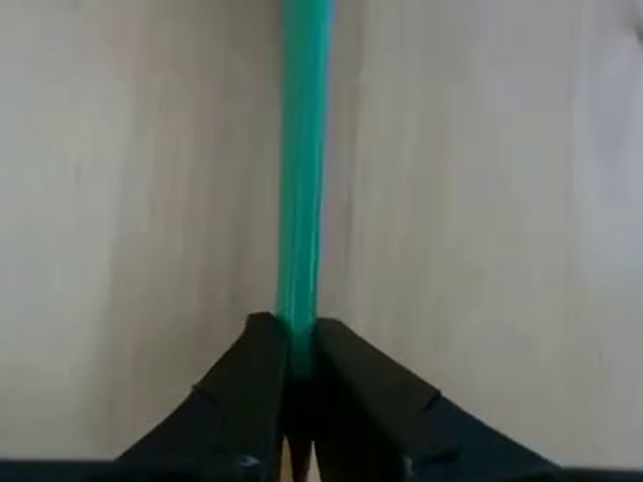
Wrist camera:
Query: Tell which is farther away: the point at [552, 71] or the green handle located at [298, 307].
[a] the point at [552, 71] [b] the green handle located at [298, 307]
Result: [a] the point at [552, 71]
Query: Distance of the point at [214, 290] from the lens?
[a] 19.3 cm [b] 11.2 cm
Result: [b] 11.2 cm
Query: how far away is the point at [30, 133] from the camera in this shot
[a] 18.5 cm [b] 11.1 cm [c] 30.9 cm [d] 6.6 cm
Result: [b] 11.1 cm
Query: depth from camera for the point at [535, 90]
[a] 13.7 cm [b] 8.1 cm
Result: [a] 13.7 cm
Query: For this image, determine the depth of the point at [374, 163].
[a] 12.6 cm [b] 7.9 cm [c] 32.0 cm [d] 20.1 cm
Result: [a] 12.6 cm
Query: depth from camera for the point at [582, 408]
[a] 12.7 cm [b] 6.2 cm [c] 3.0 cm
Result: [a] 12.7 cm
Query: Give me the range from the camera to the point at [627, 382].
[a] 19.3 cm [b] 13.0 cm [c] 5.9 cm [d] 8.7 cm
Result: [b] 13.0 cm
Query: How much distance lies between the point at [627, 382] and the point at [552, 71], point to point?
[a] 3.2 cm [b] 27.7 cm [c] 13.5 cm [d] 6.6 cm
Result: [d] 6.6 cm
